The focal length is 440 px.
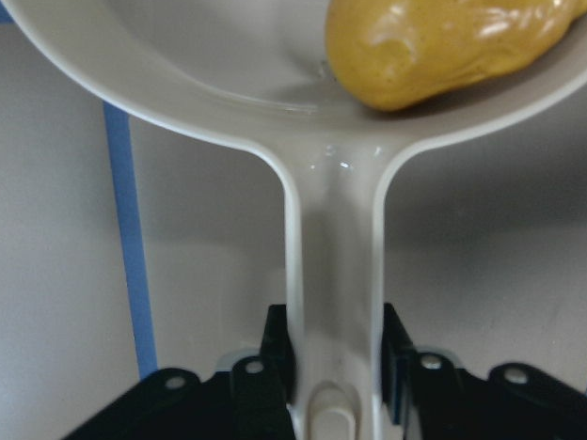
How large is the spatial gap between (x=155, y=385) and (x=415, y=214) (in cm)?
14.3

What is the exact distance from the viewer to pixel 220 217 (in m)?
0.205

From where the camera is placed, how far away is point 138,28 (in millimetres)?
165

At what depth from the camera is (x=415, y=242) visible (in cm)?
21.0

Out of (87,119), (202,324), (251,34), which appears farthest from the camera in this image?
(202,324)

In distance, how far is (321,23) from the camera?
0.170 meters

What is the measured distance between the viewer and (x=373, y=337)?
5.19 inches

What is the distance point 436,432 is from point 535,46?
11.8 cm

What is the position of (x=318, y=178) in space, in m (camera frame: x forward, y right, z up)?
(0.134, 0.008, 0.013)

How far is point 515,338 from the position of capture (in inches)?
8.89

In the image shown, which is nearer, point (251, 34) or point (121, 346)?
point (251, 34)

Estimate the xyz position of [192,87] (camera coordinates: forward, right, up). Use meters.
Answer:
(0.167, -0.038, 0.050)

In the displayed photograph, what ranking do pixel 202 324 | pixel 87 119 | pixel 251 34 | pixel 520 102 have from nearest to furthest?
pixel 520 102, pixel 251 34, pixel 87 119, pixel 202 324

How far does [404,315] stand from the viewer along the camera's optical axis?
22.1cm

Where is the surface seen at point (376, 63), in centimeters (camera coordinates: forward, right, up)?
(13.9, 2.6, 5.0)

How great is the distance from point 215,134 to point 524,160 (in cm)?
14.7

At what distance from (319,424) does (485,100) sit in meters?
0.115

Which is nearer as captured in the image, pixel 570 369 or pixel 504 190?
pixel 504 190

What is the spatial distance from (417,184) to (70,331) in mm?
183

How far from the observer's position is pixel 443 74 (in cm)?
13.7

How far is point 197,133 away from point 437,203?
12.3 cm

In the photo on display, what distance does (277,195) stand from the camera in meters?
0.203

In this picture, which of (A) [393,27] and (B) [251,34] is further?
(B) [251,34]
